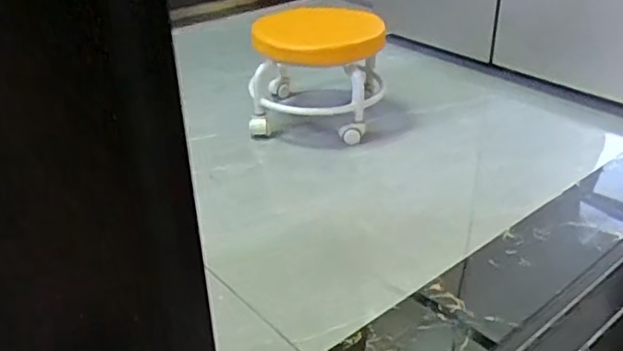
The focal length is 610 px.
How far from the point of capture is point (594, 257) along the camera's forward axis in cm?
80.2

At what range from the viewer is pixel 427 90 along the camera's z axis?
4.195 ft

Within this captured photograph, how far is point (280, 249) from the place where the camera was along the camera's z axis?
906mm

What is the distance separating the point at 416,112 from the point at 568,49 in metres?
0.306

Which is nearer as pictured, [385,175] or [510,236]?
[510,236]

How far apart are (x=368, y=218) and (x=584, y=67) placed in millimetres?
521

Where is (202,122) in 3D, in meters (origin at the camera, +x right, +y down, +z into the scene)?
(-0.239, -0.117, 1.334)

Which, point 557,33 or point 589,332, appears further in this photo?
point 557,33

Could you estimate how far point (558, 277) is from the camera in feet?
2.533

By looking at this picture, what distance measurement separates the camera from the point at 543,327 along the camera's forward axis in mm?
694

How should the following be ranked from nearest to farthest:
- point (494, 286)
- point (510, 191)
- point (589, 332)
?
point (589, 332) < point (494, 286) < point (510, 191)

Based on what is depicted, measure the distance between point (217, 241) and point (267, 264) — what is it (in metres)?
0.084

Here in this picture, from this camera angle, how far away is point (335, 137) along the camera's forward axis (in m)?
1.155

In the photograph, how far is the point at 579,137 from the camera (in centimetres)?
113.4

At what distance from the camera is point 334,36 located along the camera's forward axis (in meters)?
1.239

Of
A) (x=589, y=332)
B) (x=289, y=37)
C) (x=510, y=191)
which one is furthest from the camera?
(x=289, y=37)

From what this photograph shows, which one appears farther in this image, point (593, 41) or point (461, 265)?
point (593, 41)

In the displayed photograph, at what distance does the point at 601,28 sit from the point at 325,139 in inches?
21.51

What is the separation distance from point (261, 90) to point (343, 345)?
2.243ft

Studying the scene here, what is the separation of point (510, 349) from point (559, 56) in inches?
25.96

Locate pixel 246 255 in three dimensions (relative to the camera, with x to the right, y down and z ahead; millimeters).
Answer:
(-94, 115, 874)

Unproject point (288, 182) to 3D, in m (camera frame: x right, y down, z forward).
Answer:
(-0.040, 0.012, 1.072)

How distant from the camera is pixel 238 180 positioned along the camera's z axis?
42.29 inches
